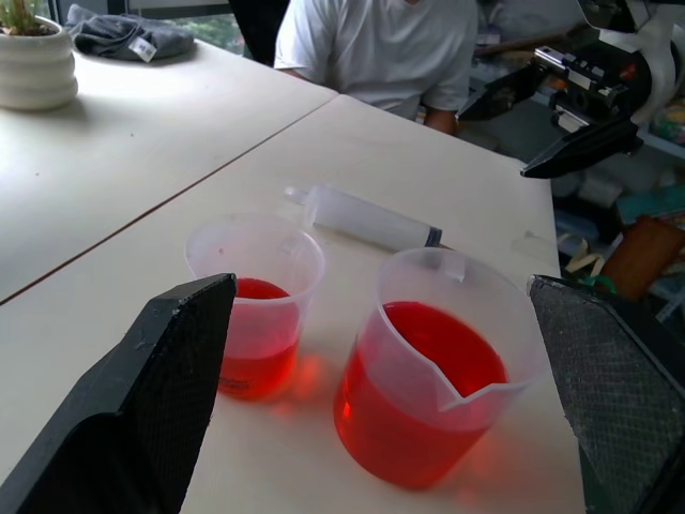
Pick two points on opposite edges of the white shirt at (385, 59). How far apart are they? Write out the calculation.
Physical size ≈ 48.1 cm
Opposite edges: (275, 59), (470, 59)
Apparent size = 470 - 275 = 195 px
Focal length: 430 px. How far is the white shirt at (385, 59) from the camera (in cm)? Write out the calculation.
Distance = focal length · physical size / apparent size = 430 · 48.1 / 195 = 106.1 cm
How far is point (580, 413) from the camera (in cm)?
8.0
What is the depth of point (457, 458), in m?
0.228
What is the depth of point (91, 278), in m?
0.293
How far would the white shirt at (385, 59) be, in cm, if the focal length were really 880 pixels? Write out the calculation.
Distance = focal length · physical size / apparent size = 880 · 48.1 / 195 = 217.1 cm
